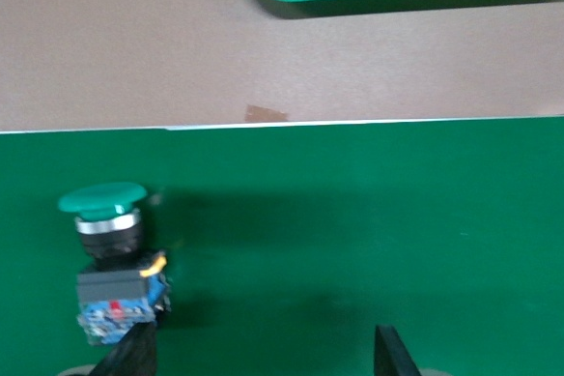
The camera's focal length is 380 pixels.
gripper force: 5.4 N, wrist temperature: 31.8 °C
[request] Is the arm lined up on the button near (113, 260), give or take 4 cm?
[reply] no
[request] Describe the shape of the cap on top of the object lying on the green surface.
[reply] round, like a mushroom head
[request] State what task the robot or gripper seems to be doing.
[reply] The gripper seems to be approaching a push button switch to pick it up.
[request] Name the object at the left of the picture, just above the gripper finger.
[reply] a push button switch
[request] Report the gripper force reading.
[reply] 5.4 N
